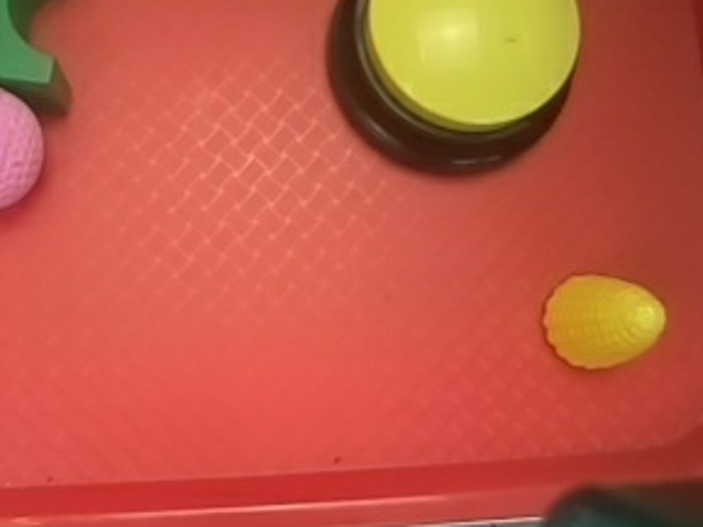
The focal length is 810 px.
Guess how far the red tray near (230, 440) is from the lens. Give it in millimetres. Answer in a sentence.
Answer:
The red tray near (230, 440) is at a depth of 277 millimetres.
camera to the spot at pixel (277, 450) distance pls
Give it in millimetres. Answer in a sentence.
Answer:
The spot at pixel (277, 450) sits 279 millimetres from the camera.
